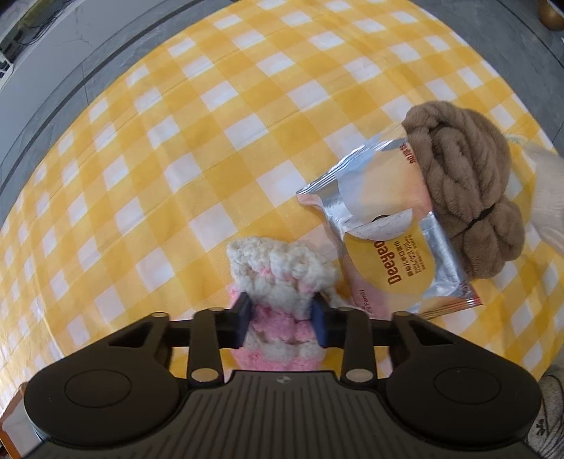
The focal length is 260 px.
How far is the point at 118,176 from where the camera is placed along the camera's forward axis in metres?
0.210

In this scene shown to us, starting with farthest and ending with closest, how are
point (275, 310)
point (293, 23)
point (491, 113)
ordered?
point (293, 23) > point (491, 113) > point (275, 310)

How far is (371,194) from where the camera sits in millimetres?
146

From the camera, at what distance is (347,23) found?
0.214 meters

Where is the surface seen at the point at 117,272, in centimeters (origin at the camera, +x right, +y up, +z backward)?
(-14.4, -3.2, -19.6)

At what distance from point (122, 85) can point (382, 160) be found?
0.294 meters

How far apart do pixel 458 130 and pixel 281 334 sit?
169 mm

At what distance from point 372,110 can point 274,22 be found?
0.158 meters

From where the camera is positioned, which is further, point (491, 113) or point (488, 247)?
point (491, 113)

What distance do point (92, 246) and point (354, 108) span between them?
26.9 centimetres

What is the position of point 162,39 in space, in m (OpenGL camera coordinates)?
(-0.500, 0.809, -0.774)

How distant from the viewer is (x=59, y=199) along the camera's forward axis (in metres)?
0.217

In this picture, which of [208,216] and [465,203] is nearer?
[465,203]

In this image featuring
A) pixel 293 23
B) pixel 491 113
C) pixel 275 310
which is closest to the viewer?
pixel 275 310

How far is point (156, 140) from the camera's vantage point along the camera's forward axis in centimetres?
21.1

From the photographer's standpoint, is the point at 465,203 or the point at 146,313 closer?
the point at 465,203

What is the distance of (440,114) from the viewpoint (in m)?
0.142

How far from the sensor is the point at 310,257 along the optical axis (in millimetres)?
137

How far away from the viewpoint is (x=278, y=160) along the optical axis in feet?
0.647

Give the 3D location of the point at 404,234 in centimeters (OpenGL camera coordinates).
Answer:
(6.7, 0.1, -13.6)

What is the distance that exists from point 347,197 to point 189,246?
12.1 cm

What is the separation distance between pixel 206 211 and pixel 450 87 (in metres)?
0.261

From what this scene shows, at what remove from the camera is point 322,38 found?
0.697ft
